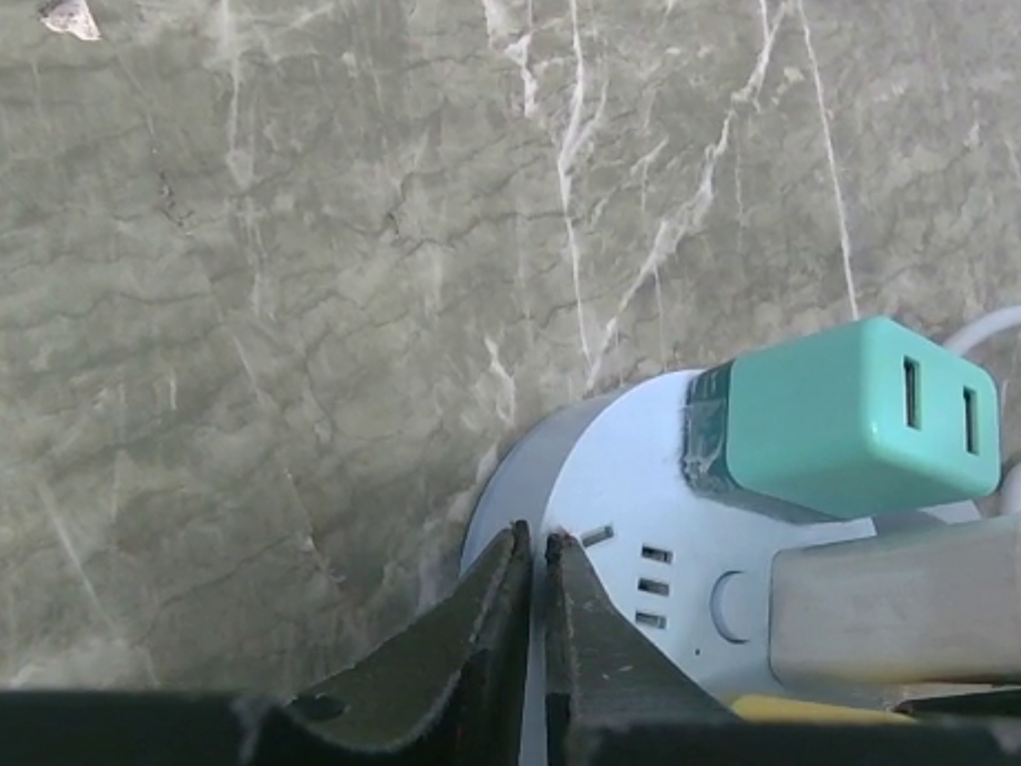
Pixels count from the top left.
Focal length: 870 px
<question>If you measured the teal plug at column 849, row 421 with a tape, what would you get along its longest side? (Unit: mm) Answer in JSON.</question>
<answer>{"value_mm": 58}</answer>
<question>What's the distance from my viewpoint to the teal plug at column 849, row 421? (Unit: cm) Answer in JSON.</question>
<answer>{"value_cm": 14.3}</answer>
